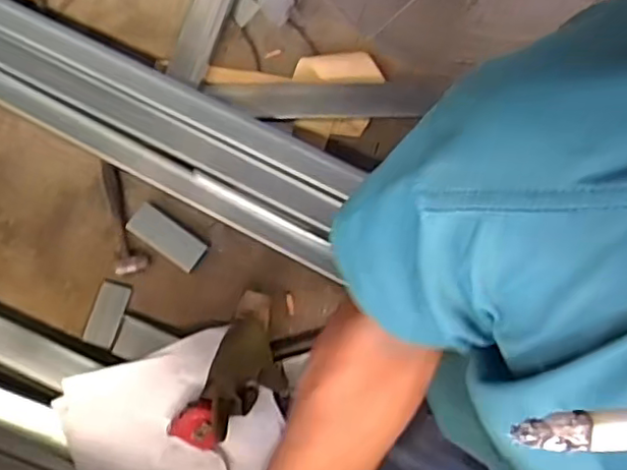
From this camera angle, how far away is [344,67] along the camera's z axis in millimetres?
1097

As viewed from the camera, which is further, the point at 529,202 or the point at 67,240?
the point at 67,240

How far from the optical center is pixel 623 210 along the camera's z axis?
0.710ft

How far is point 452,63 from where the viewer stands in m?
1.064

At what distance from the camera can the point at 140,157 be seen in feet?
3.451

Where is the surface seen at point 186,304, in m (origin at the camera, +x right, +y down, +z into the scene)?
(-0.202, 0.111, 1.035)

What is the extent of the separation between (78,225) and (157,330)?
0.220 metres

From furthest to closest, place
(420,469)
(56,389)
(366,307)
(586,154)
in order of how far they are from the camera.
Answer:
(56,389) > (420,469) > (366,307) > (586,154)

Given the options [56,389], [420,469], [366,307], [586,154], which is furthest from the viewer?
[56,389]

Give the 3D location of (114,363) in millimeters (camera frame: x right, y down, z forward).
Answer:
(-304, 197, 994)

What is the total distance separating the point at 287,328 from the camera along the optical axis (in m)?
1.038

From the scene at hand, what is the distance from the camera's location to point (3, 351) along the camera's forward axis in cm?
100.7

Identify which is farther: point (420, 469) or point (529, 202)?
point (420, 469)

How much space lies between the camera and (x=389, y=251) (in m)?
0.364

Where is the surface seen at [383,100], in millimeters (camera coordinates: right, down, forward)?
(116, -225, 1084)

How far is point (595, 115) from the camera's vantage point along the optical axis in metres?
0.216

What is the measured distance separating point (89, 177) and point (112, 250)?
4.99 inches

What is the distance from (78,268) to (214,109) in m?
0.337

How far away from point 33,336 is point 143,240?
0.728 feet

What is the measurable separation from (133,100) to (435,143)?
33.68 inches

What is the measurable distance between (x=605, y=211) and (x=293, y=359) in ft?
2.754

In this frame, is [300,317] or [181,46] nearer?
[300,317]

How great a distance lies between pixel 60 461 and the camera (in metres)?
0.946
